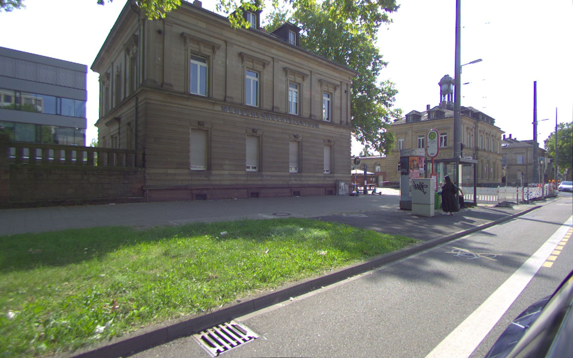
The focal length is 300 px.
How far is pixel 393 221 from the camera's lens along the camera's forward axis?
9.75m

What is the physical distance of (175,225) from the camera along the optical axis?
7449 millimetres

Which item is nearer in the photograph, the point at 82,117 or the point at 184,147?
the point at 184,147

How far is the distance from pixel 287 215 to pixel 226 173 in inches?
274

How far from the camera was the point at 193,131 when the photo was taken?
15.7m

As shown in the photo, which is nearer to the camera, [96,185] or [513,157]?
[96,185]

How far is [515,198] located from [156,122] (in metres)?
23.4

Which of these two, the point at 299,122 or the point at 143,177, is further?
the point at 299,122

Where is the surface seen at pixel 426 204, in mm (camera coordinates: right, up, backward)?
(5674, -1111, -11667)

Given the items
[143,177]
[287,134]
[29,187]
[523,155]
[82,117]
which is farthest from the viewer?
[523,155]

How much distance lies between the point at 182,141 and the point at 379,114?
25.0 metres

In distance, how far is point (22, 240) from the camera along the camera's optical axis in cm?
583

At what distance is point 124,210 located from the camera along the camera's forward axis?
35.4 feet

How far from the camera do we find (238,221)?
27.3ft

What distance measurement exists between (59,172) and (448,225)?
14.4 meters

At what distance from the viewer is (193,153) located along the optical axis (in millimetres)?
15678

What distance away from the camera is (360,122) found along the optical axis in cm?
2973

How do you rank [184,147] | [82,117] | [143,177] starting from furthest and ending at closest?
1. [82,117]
2. [184,147]
3. [143,177]

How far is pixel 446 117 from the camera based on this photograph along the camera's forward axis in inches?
1729

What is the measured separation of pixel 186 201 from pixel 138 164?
2.72 metres

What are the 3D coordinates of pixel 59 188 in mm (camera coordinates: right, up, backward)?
(-8877, -480, -11775)

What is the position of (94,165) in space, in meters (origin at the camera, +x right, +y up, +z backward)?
(-7.98, 0.42, -12.55)

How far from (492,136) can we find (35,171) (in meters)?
59.1
